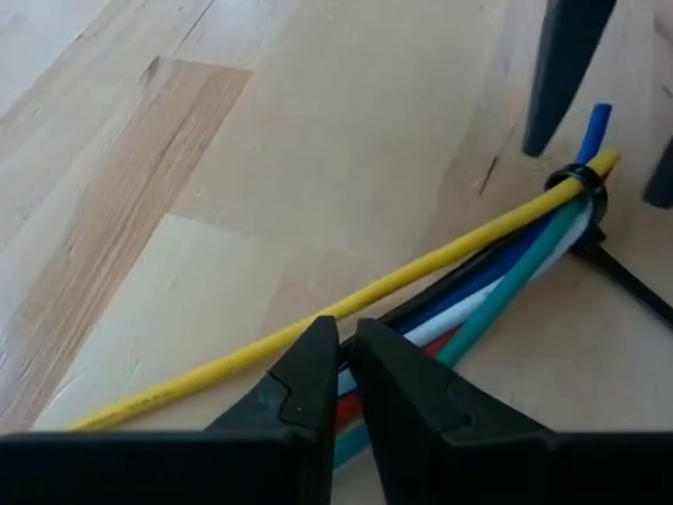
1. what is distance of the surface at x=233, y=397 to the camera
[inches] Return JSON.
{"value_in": 5}
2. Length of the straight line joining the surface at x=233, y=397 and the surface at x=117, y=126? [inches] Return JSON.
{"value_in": 4}
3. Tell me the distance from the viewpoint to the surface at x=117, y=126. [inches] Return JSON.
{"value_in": 6}
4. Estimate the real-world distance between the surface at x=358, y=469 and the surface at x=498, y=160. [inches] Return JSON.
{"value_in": 4}
